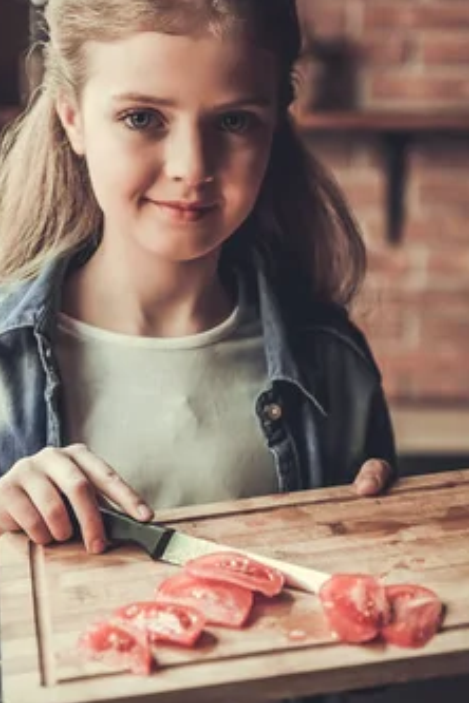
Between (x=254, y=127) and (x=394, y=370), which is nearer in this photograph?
(x=254, y=127)

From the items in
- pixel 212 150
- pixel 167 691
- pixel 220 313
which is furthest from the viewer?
pixel 220 313

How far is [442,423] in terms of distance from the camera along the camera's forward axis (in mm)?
3544

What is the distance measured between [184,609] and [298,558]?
17cm

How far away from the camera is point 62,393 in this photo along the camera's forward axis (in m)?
1.65

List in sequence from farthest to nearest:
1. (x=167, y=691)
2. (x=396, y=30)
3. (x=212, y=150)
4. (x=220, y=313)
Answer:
(x=396, y=30), (x=220, y=313), (x=212, y=150), (x=167, y=691)

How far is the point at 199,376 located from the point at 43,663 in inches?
26.0

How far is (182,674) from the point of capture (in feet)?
3.45

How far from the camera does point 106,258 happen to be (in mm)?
1696

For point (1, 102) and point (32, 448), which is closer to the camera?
point (32, 448)

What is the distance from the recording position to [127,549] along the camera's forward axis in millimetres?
1269

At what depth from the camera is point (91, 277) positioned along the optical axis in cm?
170

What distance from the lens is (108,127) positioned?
1.47m

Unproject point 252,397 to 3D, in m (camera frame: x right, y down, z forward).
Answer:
(0.02, 0.05, 1.71)

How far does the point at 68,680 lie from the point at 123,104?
1.93 feet

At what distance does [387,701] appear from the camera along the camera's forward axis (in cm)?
276

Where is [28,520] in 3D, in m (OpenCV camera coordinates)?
(-0.15, 0.13, 1.26)

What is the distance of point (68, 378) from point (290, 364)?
0.73 feet

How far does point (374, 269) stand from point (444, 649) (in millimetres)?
2657

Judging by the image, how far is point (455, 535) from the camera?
132cm

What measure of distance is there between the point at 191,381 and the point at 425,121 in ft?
6.54

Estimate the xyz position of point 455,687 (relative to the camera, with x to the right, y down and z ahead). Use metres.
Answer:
(0.39, 0.60, 3.00)
